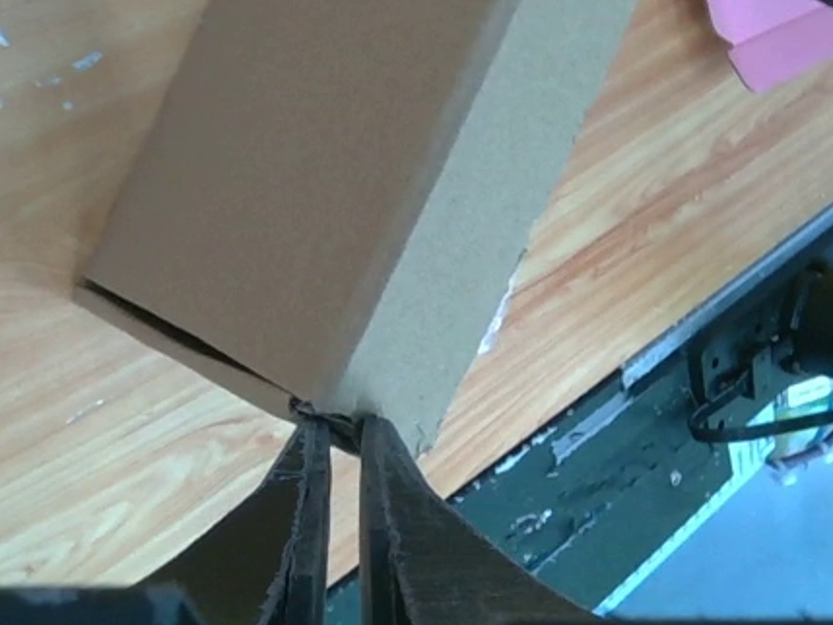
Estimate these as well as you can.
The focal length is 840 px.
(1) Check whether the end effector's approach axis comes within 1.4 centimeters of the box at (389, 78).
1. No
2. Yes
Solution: 1.
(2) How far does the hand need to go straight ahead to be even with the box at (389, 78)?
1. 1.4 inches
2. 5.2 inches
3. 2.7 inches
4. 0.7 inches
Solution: 3.
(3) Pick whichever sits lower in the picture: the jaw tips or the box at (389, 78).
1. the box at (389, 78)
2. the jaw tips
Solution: 2.
